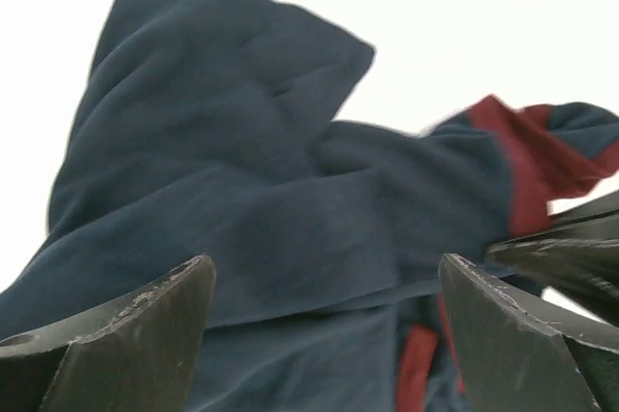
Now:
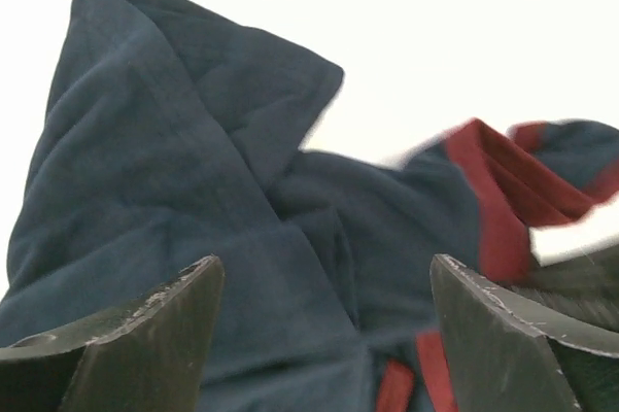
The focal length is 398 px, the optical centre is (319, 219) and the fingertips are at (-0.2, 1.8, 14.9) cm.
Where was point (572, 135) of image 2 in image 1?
[575, 117]
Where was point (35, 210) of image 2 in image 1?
[80, 159]
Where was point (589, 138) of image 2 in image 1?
[591, 120]
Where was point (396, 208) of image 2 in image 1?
[429, 171]
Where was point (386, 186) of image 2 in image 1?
[421, 152]
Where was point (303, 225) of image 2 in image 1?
[345, 181]
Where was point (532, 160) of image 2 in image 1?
[546, 132]
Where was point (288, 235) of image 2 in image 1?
[332, 190]
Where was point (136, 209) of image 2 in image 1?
[182, 161]
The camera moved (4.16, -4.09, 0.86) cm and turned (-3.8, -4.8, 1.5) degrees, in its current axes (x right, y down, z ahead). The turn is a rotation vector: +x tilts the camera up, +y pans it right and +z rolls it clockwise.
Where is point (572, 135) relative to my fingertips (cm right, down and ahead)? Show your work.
In image 1: (575, 117)
Lens distortion: small
Without the rotation = (575, 117) rotated by (3.8, 4.8, -1.5) degrees = (628, 73)
Shift in y = 73 - 135 = -62 px
Pixels from centre = 73 - 219 = -146 px
Depth = (focal length × move down - pixels from centre × move ahead) / shift = (398 × (-4.09) - (-146) × 0.86) / (-62) = (-1627.82 - (-125.56)) / (-62) = -1502.26 / (-62) = 24.2 cm
Right of the camera ≈ 15.9 cm
Down from the camera ≈ -5.3 cm
From the fingertips = (right, down, depth) - fingertips = (15.9, -5.3, 24.2) - (-0.2, 1.8, 14.9) = (16.1, -7.1, 9.3) cm
Between the fingers? no
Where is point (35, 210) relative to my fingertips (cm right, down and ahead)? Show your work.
In image 1: (80, 159)
Lens distortion: small
Without the rotation = (80, 159) rotated by (3.8, 4.8, -1.5) degrees = (119, 141)
Shift in x = 119 - 35 = 84 px
Pixels from centre = 119 - 319 = -200 px
Depth = (focal length × move right - pixels from centre × move ahead) / shift = (398 × 4.16 - (-200) × 0.86) / 84 = (1655.68 - (-172)) / 84 = 1827.68 / 84 = 21.8 cm
Right of the camera = (x - centre x) × depth / focal length = (35 - 319) × 21.8 / 398 = -15.6 cm
Down from the camera = (y - centre y) × depth / focal length = (210 - 219) × 21.8 / 398 = -0.5 cm
From the fingertips = (right, down, depth) - fingertips = (-15.6, -0.5, 21.8) - (-0.2, 1.8, 14.9) = (-15.4, -2.3, 6.9) cm
Between the fingers? no
